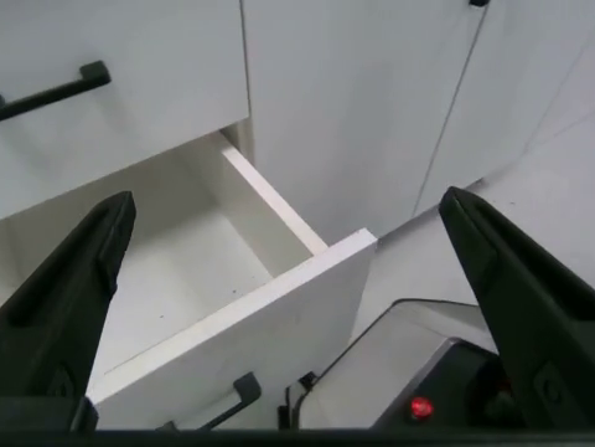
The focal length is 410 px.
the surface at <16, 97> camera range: 30.9 cm
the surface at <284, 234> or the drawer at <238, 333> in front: The drawer at <238, 333>
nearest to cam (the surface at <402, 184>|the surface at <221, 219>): The surface at <221, 219>
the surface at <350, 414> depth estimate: 55.0 cm
